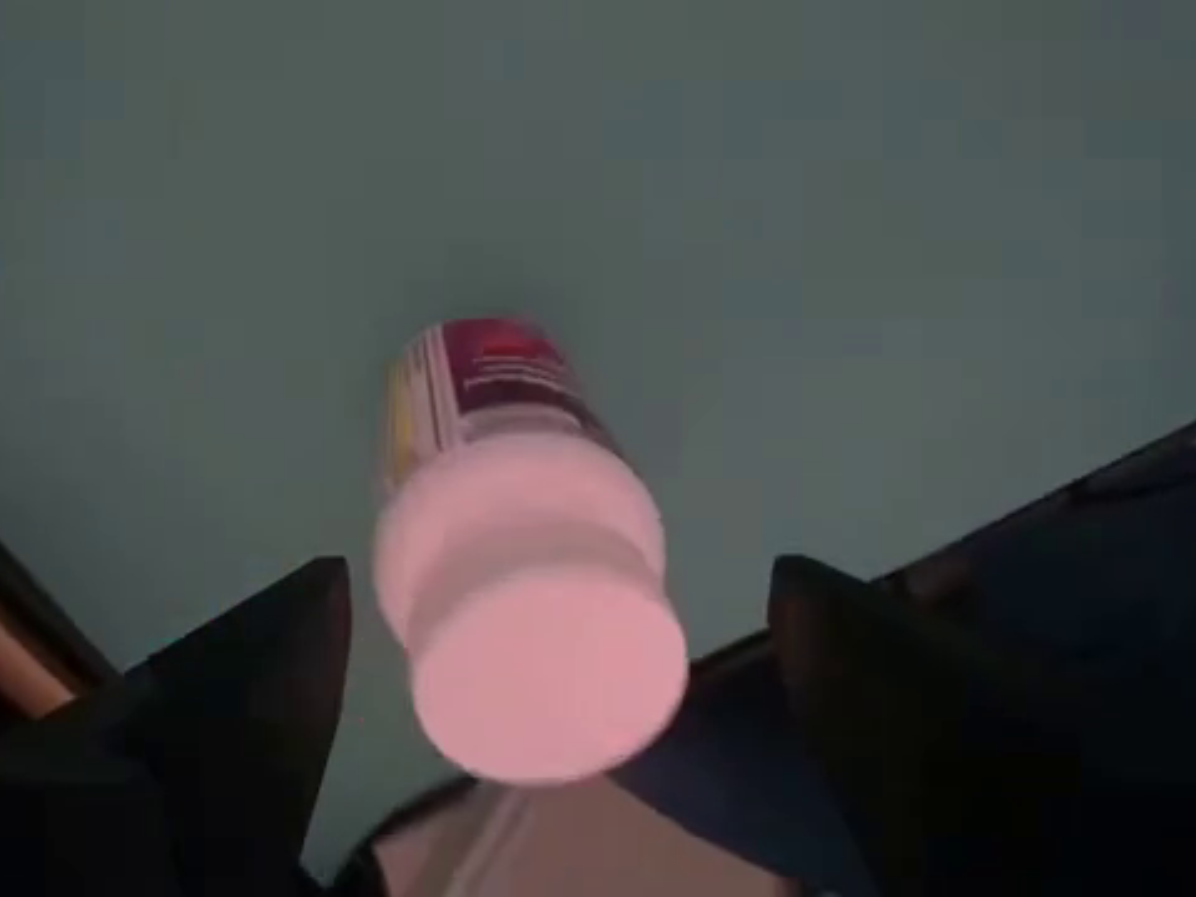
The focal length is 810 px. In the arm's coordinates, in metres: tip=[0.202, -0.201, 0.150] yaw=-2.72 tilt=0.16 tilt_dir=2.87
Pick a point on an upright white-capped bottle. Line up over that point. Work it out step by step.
Upright white-capped bottle: pixel (522, 624)
Spot straight below the gripper: (519, 467)
Gap right in the image ≈ -0.002 m
Gap up in the image ≈ -0.020 m
Image right, in the arm's axes = (cos(yaw), sin(yaw)) = (cos(-2.72), sin(-2.72)) = (-0.912, -0.409)
Image up, in the arm's axes = (-sin(yaw), cos(yaw)) = (0.409, -0.912)
Move = gap right * image right + gap up * image up = -0.002 * (-0.912, -0.409) + (-0.020) * (0.409, -0.912) = (-0.006, 0.019) m
Target = tip + move = (0.202, -0.201) + (-0.006, 0.019) = (0.196, -0.182) m
Distance to move = sqrt((-0.006)^2 + 0.019^2) = 0.01992 m
Lined up before moving (within 0.02 m)? 0.01992 < 0.02, so yes
